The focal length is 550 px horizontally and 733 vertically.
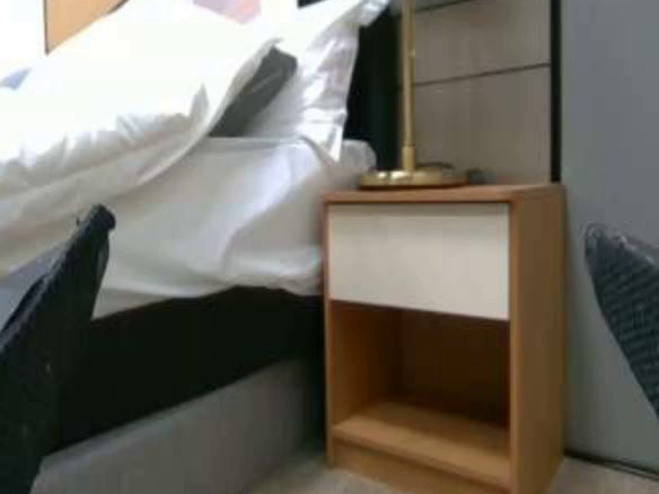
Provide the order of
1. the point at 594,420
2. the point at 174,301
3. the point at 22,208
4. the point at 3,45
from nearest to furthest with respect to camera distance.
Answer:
the point at 22,208 < the point at 174,301 < the point at 594,420 < the point at 3,45

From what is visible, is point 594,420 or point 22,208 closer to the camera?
point 22,208

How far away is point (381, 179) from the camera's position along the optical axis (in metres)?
1.06

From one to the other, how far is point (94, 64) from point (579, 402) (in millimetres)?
1060

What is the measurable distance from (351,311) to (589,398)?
0.50 m

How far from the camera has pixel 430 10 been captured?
1.25 metres

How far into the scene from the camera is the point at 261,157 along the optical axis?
3.331 ft

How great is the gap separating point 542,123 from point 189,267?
738 millimetres

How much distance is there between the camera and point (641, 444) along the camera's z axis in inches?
42.51

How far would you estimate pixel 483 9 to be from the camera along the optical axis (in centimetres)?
118.2

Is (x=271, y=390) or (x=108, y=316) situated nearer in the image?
(x=108, y=316)

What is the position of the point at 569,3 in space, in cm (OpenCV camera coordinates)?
(46.4, -35.5, 108.1)

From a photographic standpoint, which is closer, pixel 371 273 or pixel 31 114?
pixel 31 114

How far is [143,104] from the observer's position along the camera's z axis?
2.587ft

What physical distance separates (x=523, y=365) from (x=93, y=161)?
0.70 meters

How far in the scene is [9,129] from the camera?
656mm

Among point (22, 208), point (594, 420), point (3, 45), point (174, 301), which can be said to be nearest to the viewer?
point (22, 208)

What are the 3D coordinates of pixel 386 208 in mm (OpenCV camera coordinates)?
(102, -53, 1003)

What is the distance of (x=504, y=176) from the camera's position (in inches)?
46.84

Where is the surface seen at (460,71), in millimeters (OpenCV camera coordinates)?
(288, -291, 1224)

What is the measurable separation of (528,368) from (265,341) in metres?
0.48

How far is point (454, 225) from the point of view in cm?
92.9

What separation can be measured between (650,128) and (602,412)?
1.396ft
